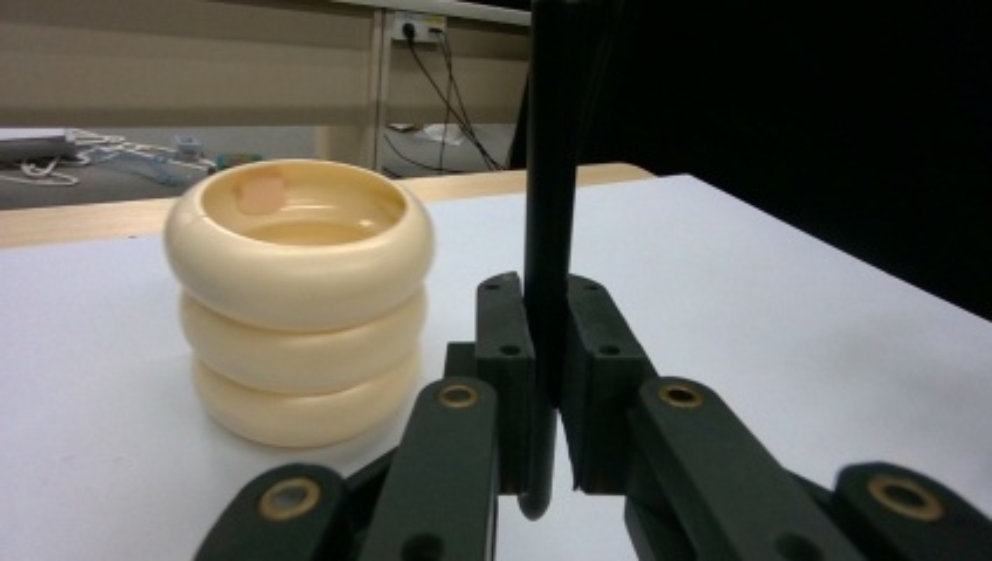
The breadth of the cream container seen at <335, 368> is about 4 inches.
